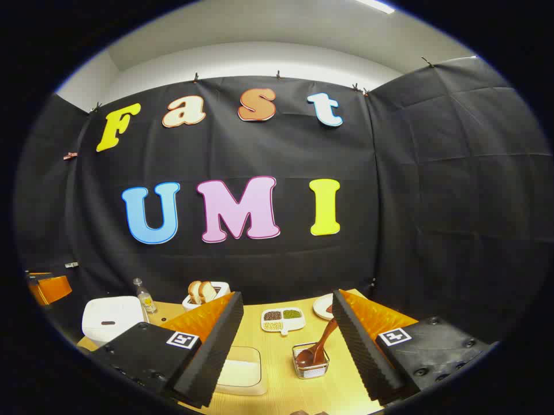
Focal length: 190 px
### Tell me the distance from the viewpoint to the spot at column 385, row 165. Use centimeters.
It's about 88.6 cm away.

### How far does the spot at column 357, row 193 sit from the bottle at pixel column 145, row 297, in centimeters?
The distance is about 115.8 cm.

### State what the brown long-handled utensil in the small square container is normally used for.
Scooping or serving food or sauce

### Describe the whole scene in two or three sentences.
A wide fisheye view shows a dark gripper with orange fingers over a table holding several food-related items, including a white basket of bread-like pieces, a divided dish and a small container with a brown spoon or ladle. Behind the table, black cloth is hung up, with large colourful letters on it reading "Fast UMI".

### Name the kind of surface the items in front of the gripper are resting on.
A light wood-coloured tabletop

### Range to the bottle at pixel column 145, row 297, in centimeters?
About 52.7 cm.

